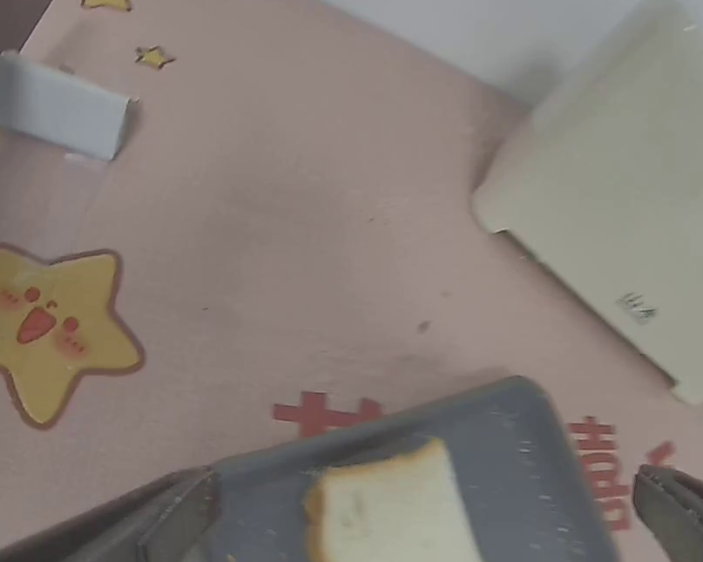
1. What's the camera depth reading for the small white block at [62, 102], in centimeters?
15.3cm
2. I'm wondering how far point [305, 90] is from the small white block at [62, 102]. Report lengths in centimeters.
14.3cm
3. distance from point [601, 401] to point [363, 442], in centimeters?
16.3cm
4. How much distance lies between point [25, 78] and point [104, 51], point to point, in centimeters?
7.1cm
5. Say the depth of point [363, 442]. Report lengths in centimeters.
15.0cm
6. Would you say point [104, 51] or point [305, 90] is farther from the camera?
point [305, 90]
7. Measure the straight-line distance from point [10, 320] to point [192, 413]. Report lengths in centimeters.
6.4cm
